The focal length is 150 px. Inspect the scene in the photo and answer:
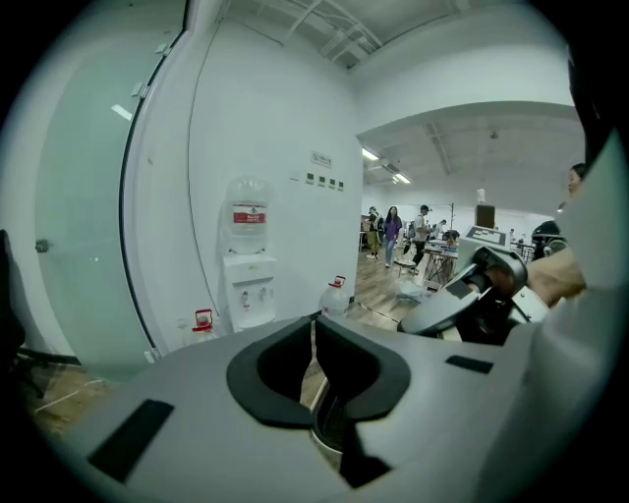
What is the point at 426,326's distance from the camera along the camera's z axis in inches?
4.20

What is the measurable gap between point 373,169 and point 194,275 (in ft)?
14.777

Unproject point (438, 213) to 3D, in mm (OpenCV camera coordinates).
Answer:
(4268, -1239, 4178)

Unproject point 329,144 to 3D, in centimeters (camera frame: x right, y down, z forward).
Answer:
(13.9, -99.6, 123.6)

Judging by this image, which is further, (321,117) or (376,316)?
(376,316)

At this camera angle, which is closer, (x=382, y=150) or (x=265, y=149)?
(x=265, y=149)

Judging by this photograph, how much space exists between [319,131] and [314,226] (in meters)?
0.895

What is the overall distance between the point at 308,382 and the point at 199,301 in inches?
35.72

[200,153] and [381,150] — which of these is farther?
[381,150]

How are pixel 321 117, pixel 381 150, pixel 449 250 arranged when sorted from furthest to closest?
1. pixel 381 150
2. pixel 449 250
3. pixel 321 117

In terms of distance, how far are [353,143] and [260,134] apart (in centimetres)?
104.9

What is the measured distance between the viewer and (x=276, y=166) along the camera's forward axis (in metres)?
0.988

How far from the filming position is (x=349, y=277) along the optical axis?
5.625 ft

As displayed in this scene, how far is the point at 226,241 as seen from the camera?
0.745 m

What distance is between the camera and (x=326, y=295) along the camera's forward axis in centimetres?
135.7

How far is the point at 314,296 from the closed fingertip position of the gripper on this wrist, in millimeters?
1367

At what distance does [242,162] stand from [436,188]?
6014 millimetres

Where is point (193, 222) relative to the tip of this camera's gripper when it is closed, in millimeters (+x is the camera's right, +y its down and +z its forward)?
(-733, -214, 621)

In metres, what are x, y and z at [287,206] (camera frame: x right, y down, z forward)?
(-0.210, -0.326, 1.096)

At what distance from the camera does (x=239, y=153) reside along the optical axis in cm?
81.4

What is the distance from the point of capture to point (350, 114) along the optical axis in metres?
1.330

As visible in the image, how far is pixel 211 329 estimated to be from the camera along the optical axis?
0.662 meters

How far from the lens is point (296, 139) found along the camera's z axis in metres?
1.031

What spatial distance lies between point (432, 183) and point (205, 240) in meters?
6.372

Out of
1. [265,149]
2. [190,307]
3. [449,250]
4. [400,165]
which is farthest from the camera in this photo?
[400,165]

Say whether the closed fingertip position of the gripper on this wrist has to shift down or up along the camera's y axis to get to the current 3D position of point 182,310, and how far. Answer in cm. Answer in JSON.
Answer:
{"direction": "down", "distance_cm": 35.3}

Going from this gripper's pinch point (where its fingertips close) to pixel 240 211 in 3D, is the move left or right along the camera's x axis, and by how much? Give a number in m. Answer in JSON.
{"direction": "left", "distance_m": 0.393}
